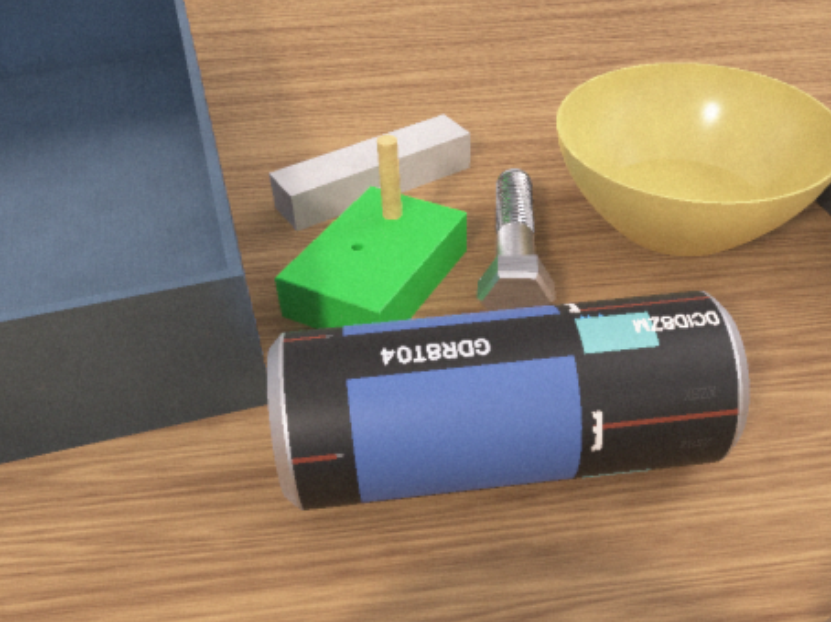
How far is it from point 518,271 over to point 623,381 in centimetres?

8.4

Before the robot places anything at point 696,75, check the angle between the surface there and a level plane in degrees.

77

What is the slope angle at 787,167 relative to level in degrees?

54

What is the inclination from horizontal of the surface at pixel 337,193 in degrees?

90

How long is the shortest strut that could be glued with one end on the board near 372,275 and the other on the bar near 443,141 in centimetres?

1.4

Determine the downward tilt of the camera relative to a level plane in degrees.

40

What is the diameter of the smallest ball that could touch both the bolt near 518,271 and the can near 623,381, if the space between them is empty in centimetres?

3.3

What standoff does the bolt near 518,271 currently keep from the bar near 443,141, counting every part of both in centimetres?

3.5

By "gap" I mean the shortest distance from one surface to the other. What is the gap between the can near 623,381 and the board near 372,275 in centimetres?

2.9

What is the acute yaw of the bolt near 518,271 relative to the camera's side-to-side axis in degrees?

86

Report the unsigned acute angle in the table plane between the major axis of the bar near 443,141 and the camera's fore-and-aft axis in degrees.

60

